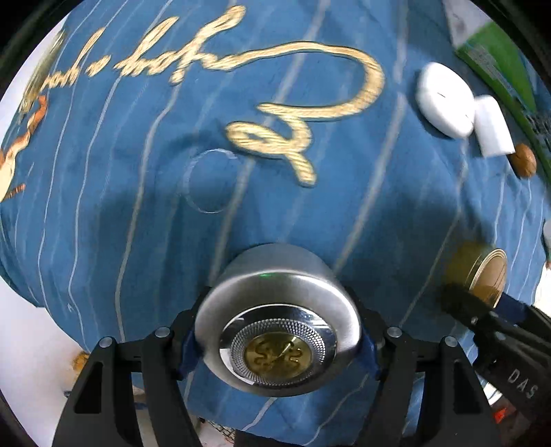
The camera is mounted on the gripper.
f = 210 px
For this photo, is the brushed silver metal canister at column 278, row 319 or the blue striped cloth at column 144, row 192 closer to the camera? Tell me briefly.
The brushed silver metal canister, I think.

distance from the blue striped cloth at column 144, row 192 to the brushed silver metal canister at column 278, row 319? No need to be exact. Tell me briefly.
It comes to 10 centimetres.

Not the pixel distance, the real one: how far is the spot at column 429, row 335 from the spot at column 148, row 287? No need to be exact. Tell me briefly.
Estimated: 19 centimetres.

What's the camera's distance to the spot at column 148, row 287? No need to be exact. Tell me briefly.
It's about 11 centimetres away.

